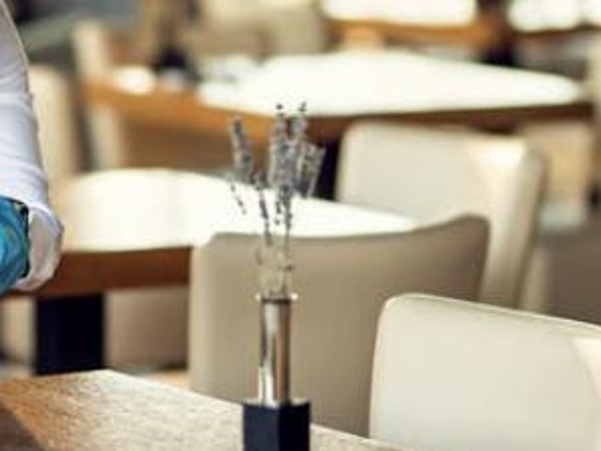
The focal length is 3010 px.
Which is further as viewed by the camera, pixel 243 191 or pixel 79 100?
pixel 79 100

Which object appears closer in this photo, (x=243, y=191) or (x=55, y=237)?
(x=55, y=237)

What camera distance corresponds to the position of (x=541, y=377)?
11.0 ft

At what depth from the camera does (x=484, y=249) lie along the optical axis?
4.39 metres

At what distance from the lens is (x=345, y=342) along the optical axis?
4276 millimetres

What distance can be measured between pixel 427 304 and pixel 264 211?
488mm

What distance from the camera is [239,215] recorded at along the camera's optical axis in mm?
5137

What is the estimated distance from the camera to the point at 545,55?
1153cm

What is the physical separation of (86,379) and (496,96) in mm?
3789

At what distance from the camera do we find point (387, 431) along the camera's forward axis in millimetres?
3506

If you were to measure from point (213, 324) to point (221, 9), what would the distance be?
17.7 ft

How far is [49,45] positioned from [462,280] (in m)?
5.04

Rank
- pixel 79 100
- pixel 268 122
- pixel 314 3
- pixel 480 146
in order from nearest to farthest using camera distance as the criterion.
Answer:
pixel 480 146 → pixel 268 122 → pixel 79 100 → pixel 314 3

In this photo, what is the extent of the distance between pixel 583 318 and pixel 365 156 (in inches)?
49.3

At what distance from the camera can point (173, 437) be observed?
3.08 metres

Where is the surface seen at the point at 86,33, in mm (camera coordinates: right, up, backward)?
(-591, 531, -8296)

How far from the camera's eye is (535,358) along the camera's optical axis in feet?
11.1

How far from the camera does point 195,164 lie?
7970 millimetres

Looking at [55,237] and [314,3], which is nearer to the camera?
[55,237]

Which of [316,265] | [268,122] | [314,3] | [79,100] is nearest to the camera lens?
[316,265]

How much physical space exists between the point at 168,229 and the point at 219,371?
74 cm

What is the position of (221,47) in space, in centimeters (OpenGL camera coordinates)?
(-23, 51, -870)

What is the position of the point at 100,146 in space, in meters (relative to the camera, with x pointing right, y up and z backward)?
(-0.52, 0.20, -7.80)
